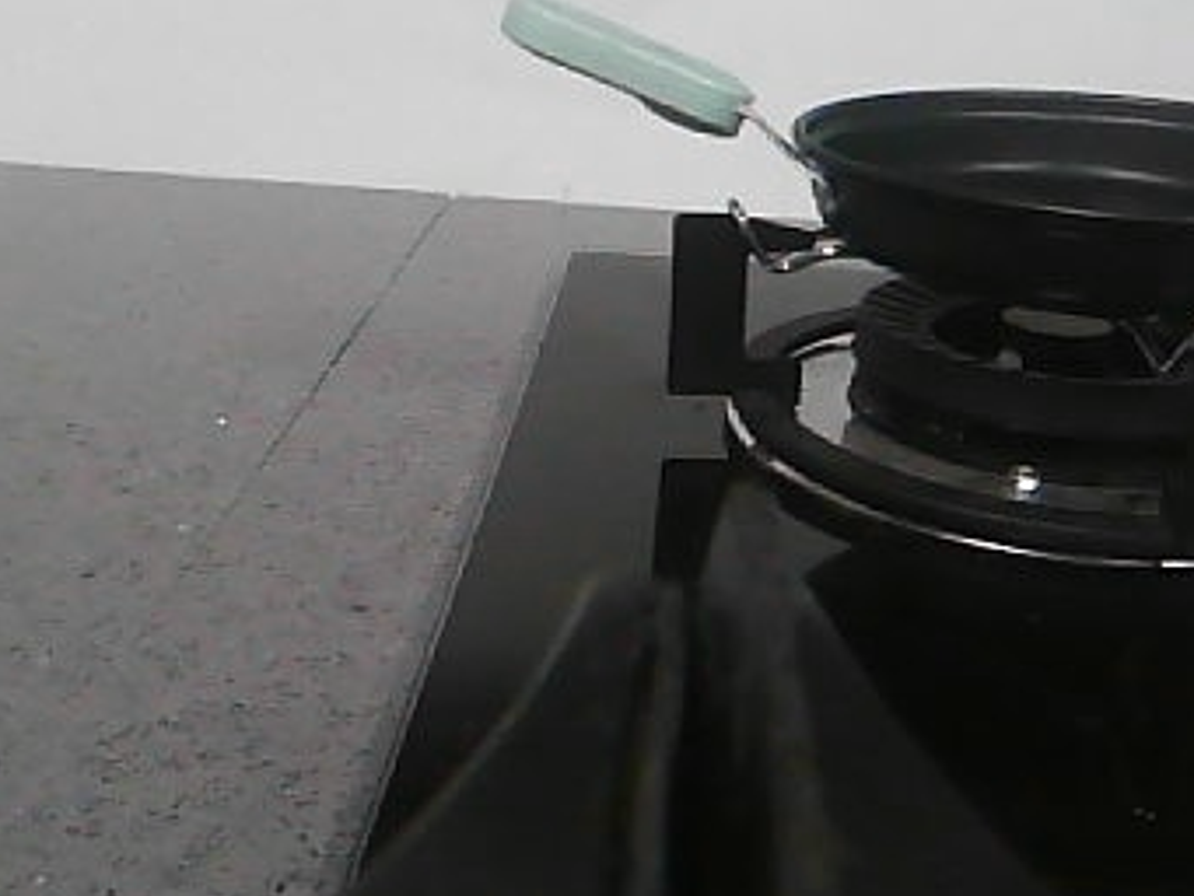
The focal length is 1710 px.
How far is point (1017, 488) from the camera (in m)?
0.42
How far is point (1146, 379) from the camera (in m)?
0.42
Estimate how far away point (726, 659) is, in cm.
11.6
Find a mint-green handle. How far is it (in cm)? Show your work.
Pixel: (677, 85)
Opposite edges: (508, 3), (744, 118)
Apparent size = sqrt((744 - 508)**2 + (118 - 3)**2) = 263 px
True size ~ 5.9 cm
Distance = focal length * true size / apparent size = 1710 * 5.9 / 263 = 38.4 cm
